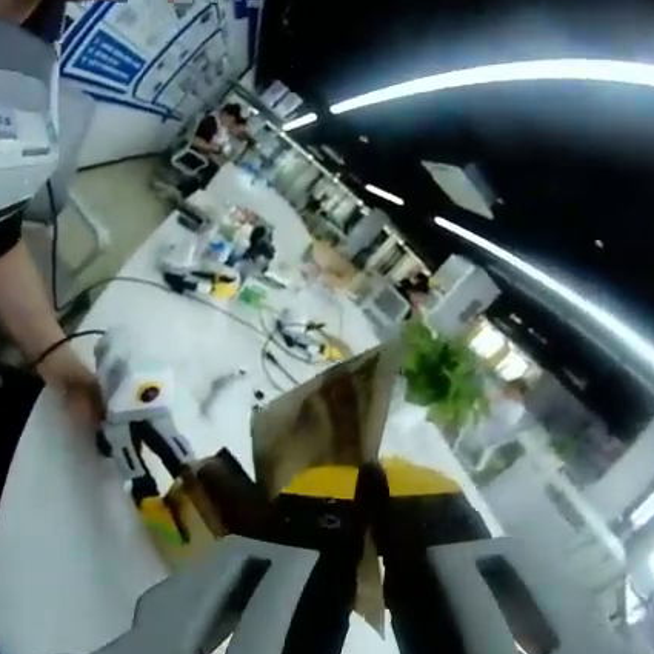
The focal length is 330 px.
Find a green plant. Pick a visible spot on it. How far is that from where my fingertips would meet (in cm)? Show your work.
Where the fingertips would meet: pixel (393, 447), depth ~ 12.8 cm
Green plant: pixel (440, 368), depth ~ 89.2 cm
Ahead = object depth - fingertip depth = 89.2 - 12.8 = 76.4 cm
Right of the fingertips ~ 19.8 cm
Down from the fingertips ~ 9.6 cm
Straight-line distance = sqrt(ahead**2 + right**2 + down**2) = sqrt(76.4**2 + 19.8**2 + 9.6**2) = 79.5 cm
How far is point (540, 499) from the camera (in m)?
0.958
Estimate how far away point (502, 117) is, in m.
2.435
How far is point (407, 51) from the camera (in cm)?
241.8
